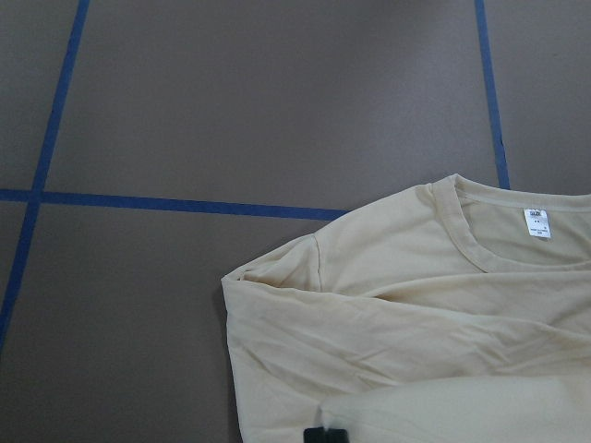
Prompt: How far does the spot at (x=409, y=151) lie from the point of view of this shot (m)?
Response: around 0.388 m

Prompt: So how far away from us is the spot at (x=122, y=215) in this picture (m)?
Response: around 0.351 m

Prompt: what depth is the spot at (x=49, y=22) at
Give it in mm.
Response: around 404 mm

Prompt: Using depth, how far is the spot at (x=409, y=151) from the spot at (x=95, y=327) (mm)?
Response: around 298 mm

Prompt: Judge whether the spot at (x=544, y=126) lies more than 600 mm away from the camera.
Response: no

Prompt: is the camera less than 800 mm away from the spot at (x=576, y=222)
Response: yes

